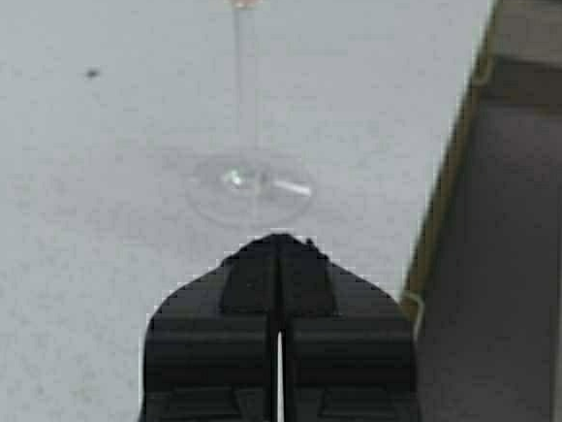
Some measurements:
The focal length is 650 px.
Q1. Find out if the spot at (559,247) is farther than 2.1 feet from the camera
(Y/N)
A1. Y.

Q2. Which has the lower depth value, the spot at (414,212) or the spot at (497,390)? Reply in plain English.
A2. The spot at (414,212), it seems.

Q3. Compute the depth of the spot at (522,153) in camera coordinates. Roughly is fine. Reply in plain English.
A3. Around 6 feet.

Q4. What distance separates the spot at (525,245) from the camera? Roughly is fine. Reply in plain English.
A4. 5 feet from the camera.

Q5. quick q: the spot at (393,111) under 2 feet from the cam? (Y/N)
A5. Y.

